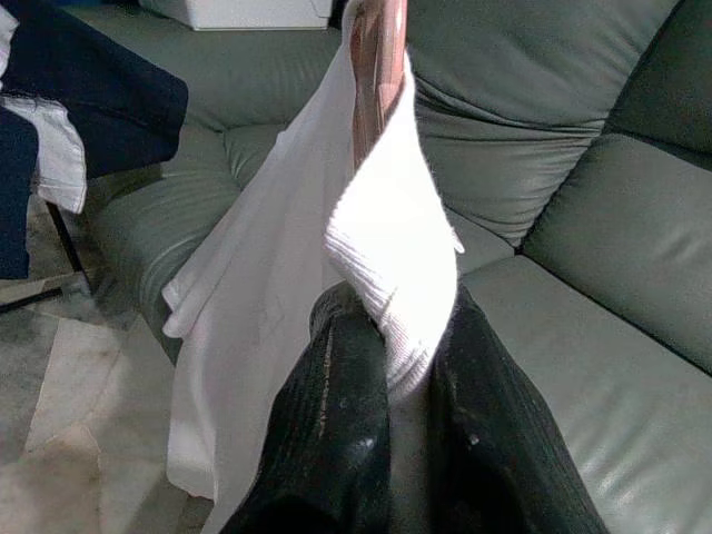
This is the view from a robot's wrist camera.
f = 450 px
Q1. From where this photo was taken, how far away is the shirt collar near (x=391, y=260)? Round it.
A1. 7 centimeters.

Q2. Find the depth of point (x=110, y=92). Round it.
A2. 44 centimeters.

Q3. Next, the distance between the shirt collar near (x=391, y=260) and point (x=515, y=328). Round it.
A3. 54 centimeters.

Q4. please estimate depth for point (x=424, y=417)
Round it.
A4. 7 centimeters.

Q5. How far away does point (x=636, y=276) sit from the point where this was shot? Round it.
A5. 61 centimeters.

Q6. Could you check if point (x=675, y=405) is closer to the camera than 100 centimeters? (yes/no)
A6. Yes.

